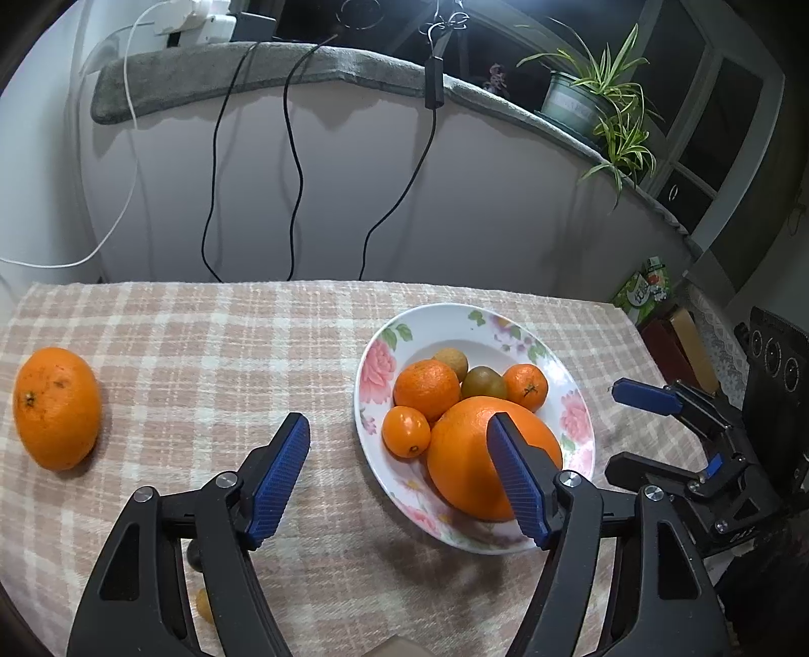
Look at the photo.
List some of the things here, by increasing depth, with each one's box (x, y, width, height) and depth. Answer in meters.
dark round fruit: [187, 539, 16, 34], 0.103 m
large orange fruit: [427, 397, 135, 124], 0.133 m
large orange fruit: [393, 359, 68, 64], 0.168 m
dark round fruit: [461, 366, 47, 33], 0.198 m
brown round fruit: [433, 348, 36, 35], 0.203 m
white floral plate: [354, 303, 241, 251], 0.240 m
green potted plant: [579, 94, 77, 116], 0.282 m
green snack package: [612, 257, 58, 68], 0.664 m

